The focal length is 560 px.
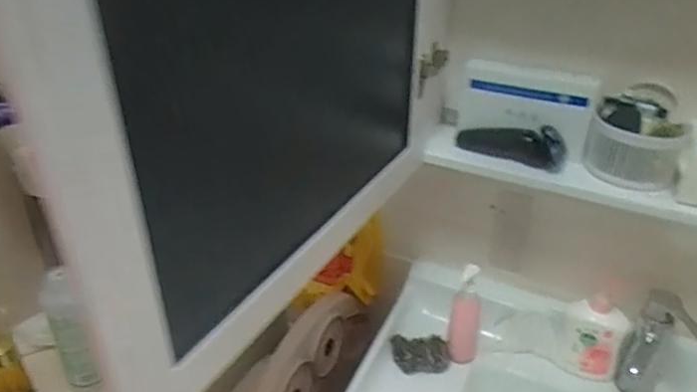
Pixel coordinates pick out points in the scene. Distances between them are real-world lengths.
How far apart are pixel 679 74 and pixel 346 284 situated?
66.4cm

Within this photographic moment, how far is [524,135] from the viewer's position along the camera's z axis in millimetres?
794

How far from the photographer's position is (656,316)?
32.60 inches

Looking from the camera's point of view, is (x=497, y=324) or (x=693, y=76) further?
(x=497, y=324)

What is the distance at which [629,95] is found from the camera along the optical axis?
753 millimetres

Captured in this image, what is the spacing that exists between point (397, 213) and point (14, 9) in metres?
0.754

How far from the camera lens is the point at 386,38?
2.346ft

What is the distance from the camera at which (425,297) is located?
3.376 feet

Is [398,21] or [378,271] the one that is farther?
[378,271]

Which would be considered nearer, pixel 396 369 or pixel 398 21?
pixel 398 21

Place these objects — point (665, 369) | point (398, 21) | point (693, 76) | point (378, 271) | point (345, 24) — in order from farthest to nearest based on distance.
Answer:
point (378, 271) > point (665, 369) > point (693, 76) > point (398, 21) > point (345, 24)

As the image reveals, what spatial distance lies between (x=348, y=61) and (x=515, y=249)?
0.478 meters

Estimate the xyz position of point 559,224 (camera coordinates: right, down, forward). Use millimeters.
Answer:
(347, 46, 925)

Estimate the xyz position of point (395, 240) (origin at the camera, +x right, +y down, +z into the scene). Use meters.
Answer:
(0.088, 0.081, 1.041)

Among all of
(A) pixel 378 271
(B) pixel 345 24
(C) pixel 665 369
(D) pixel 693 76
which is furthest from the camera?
(A) pixel 378 271

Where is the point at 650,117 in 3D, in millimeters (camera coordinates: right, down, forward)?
(394, -102, 726)

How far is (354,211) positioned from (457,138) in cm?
26.5

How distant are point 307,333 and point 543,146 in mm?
474

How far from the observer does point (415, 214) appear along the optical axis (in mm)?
1004

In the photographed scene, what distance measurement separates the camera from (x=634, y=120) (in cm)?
73.7

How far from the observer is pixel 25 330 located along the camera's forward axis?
86.4 centimetres

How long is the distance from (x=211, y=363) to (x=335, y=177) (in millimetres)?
369

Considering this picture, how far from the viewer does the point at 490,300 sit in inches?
38.92
